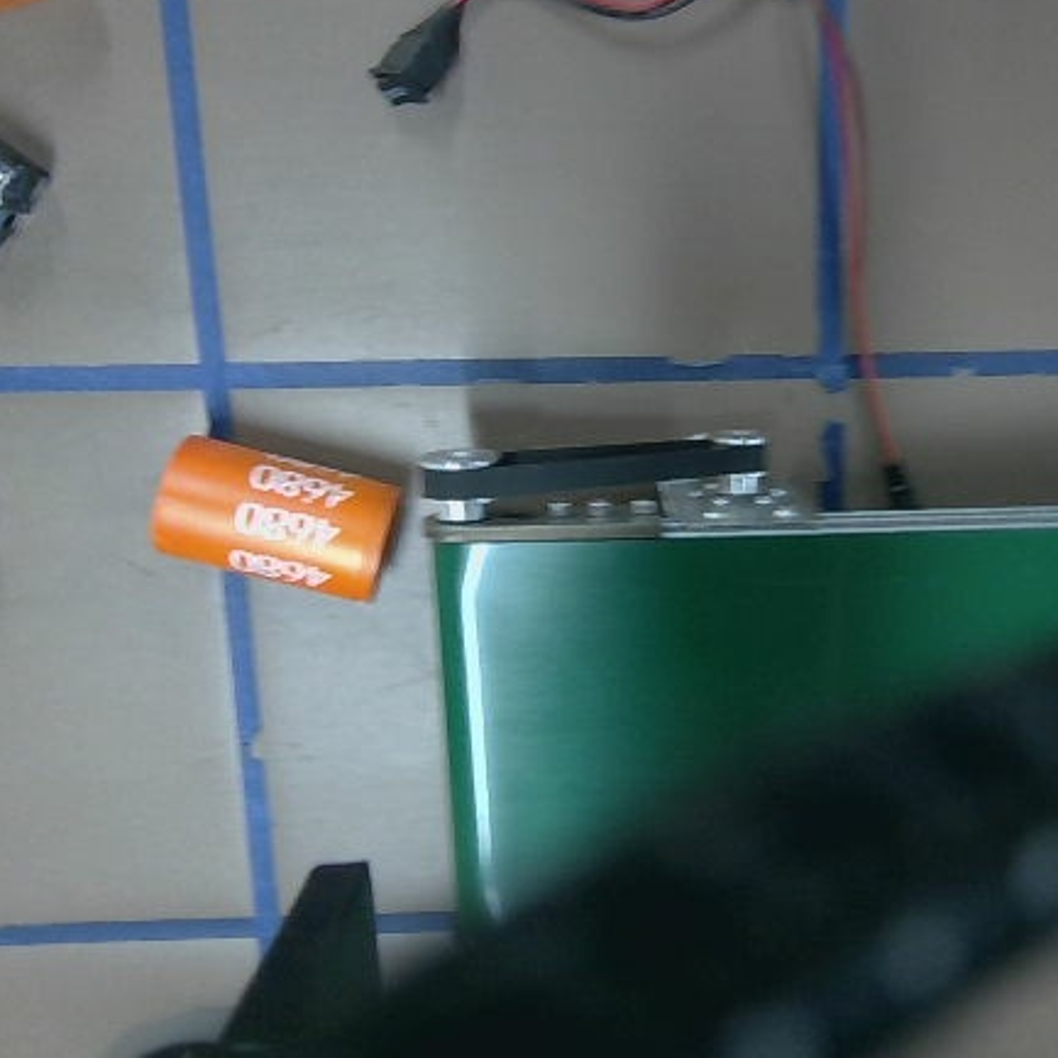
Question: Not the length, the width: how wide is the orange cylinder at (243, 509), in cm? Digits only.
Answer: 4.4

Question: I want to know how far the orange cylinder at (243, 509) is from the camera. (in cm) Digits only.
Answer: 40.6

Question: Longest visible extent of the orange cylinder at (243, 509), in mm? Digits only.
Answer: 83

